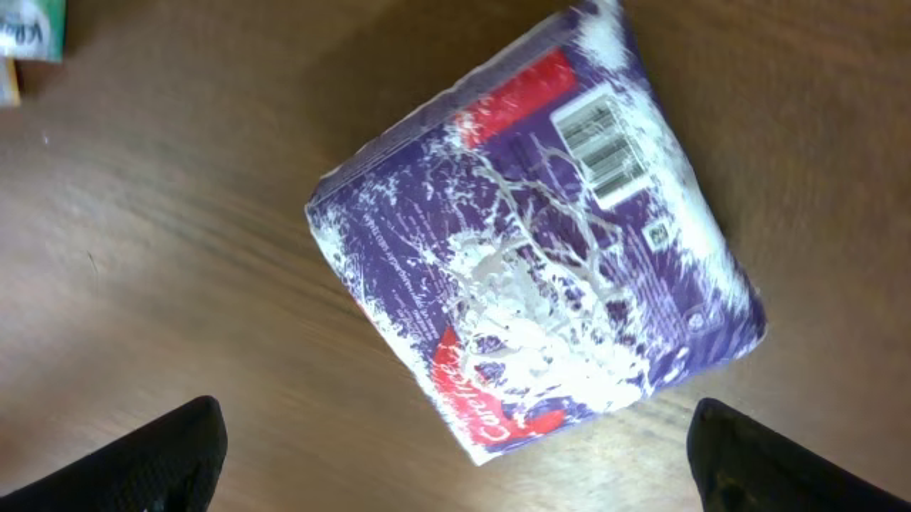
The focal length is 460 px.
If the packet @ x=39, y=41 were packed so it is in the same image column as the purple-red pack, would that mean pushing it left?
no
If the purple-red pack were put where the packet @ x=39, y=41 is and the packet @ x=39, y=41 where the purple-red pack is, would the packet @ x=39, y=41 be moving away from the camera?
no
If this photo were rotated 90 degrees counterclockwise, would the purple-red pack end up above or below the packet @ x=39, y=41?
above
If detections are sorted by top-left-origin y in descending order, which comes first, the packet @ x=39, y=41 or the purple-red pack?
the purple-red pack
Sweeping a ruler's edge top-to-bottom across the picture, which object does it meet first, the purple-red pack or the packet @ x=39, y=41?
the packet
